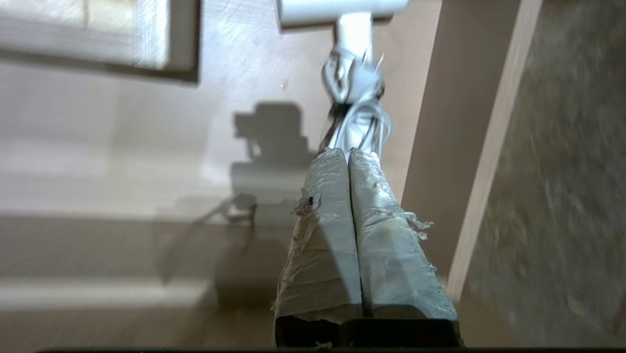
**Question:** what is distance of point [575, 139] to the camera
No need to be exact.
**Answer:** 311 mm

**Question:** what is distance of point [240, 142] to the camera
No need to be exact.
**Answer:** 353 mm

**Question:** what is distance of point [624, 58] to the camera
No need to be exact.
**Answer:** 276 mm

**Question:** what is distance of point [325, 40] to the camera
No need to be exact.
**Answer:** 343 mm

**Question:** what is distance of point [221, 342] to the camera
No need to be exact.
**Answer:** 238 mm

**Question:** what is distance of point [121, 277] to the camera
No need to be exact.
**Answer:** 274 mm

